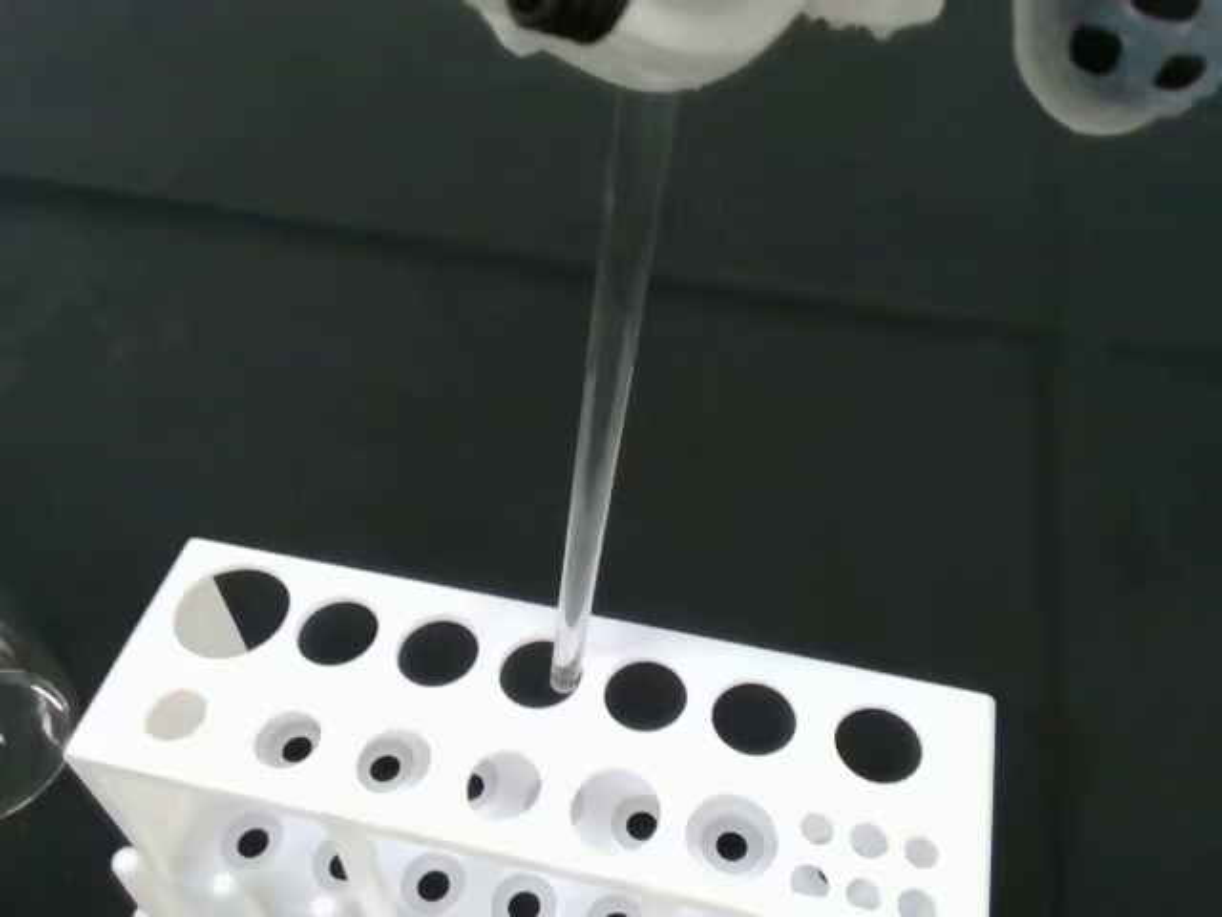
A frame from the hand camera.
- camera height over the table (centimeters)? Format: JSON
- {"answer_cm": 36.1}
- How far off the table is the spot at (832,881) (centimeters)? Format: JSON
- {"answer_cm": 8.4}
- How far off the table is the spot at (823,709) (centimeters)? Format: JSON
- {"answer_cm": 8.5}
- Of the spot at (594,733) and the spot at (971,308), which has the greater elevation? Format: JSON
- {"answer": "spot at (594,733)"}
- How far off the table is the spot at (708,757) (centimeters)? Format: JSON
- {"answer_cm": 8.6}
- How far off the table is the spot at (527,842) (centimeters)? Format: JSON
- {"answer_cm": 8.5}
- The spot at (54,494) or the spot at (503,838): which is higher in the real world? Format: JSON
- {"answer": "spot at (503,838)"}
